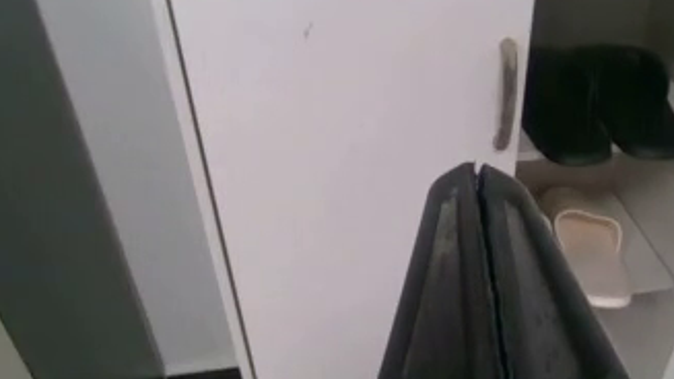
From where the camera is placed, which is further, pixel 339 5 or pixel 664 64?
pixel 664 64

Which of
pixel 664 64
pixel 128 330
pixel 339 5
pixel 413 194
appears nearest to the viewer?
pixel 339 5

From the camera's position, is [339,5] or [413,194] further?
[413,194]

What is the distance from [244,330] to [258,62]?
0.281 metres

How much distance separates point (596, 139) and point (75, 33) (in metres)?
0.576

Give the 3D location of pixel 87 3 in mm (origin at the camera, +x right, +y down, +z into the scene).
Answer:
(-266, -201, 795)

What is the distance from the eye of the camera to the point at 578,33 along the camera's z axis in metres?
0.851

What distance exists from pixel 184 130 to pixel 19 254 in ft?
0.843

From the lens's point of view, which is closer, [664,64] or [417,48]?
[417,48]

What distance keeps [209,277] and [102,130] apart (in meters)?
0.269

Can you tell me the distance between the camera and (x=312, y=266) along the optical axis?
2.090ft

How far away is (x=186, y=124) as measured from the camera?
0.532 meters

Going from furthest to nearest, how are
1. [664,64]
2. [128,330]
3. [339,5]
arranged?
1. [128,330]
2. [664,64]
3. [339,5]

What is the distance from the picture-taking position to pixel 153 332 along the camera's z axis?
1.089 metres

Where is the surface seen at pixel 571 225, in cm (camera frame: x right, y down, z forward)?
(30.6, 4.6, 87.5)

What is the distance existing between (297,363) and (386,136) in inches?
11.25

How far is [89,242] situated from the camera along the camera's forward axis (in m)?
0.864

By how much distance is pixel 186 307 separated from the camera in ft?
3.540

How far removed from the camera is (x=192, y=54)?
50.3cm

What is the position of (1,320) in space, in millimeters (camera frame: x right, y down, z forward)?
(-292, 115, 643)

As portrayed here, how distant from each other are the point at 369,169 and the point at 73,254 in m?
0.409

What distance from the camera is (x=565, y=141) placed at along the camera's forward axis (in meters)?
0.672

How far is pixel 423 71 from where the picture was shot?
20.71 inches
